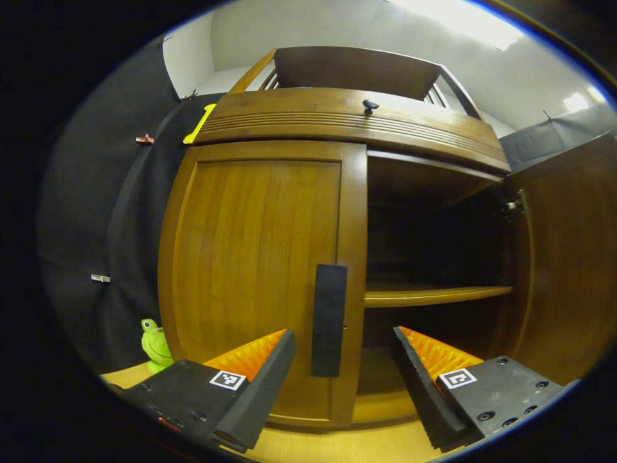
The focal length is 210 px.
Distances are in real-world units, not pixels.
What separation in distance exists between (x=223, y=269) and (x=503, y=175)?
0.493 m

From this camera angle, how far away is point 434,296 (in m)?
0.211

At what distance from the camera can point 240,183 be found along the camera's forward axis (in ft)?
0.851

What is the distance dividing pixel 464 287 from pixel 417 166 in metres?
0.256

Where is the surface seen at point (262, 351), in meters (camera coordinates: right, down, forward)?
(-0.033, 0.087, 0.111)

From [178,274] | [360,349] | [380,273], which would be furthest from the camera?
[380,273]

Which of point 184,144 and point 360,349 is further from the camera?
point 184,144

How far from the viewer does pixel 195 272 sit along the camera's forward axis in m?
0.238

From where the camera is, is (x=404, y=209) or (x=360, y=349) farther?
(x=404, y=209)

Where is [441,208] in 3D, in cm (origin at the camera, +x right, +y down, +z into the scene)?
(35.4, -7.5, 46.7)

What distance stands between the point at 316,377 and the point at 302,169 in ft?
1.018

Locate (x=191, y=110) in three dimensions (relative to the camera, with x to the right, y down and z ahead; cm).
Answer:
(-67.5, -73.7, 80.7)

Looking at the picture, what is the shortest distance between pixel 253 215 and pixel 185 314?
0.184 m

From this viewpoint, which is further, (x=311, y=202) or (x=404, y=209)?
(x=404, y=209)

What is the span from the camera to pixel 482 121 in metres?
0.261

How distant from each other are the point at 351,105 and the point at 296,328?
0.389m

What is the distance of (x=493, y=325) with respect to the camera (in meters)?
0.218

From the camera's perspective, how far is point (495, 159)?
0.237m

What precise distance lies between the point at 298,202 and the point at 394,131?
197mm

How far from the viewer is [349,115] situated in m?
0.276

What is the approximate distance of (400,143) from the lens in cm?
25.8

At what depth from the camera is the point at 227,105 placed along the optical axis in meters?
0.305

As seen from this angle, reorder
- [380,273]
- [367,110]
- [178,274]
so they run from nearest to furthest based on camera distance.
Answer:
[178,274], [367,110], [380,273]
